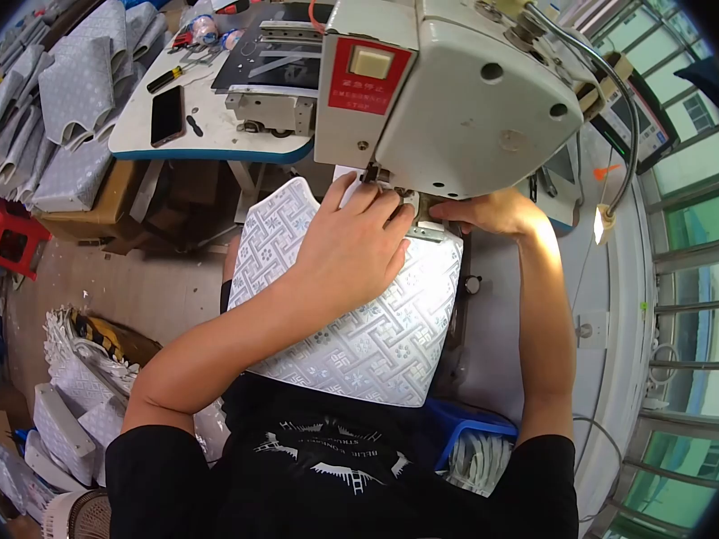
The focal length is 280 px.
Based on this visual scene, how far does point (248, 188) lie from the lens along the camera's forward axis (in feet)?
3.158

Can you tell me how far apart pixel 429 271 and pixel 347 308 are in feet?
0.423

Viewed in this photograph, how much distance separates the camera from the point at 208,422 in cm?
88.2

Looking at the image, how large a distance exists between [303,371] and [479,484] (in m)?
0.491

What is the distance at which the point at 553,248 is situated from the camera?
0.259 metres

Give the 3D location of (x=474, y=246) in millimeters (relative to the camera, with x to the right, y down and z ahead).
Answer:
(515, -105, 1174)

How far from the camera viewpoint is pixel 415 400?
30.7 centimetres

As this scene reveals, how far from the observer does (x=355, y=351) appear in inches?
12.17

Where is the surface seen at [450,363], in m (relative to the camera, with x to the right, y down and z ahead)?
(0.373, 0.379, 1.051)

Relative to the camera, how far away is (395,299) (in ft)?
1.052

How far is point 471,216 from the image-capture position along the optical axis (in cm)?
29.3

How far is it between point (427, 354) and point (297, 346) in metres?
0.156

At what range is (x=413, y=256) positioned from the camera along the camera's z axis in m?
0.332

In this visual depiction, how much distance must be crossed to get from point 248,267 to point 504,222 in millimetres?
317

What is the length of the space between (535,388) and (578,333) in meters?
0.369

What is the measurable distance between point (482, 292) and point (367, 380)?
2.933ft

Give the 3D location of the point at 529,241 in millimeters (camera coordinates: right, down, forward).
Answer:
(186, -32, 264)

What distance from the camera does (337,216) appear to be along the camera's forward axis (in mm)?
264
